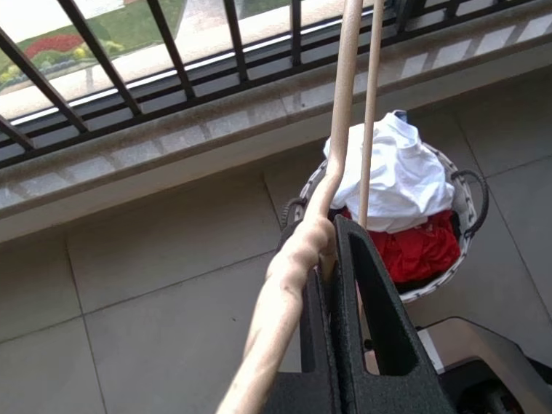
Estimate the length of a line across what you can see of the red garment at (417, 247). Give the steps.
Physical size ≈ 12.1 cm
Opposite edges: (412, 228), (427, 282)
Size in the image = √((427 - 412)² + (282 - 228)²) = 56 px
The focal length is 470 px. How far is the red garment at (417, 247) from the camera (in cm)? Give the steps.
Depth = focal length × physical size / size in the image = 470 × 12.1 / 56 = 101.6 cm
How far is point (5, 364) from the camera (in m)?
1.360
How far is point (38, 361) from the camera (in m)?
1.360
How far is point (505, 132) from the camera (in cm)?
140.6
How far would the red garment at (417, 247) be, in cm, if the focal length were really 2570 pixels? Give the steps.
Depth = focal length × physical size / size in the image = 2570 × 12.1 / 56 = 555.3 cm
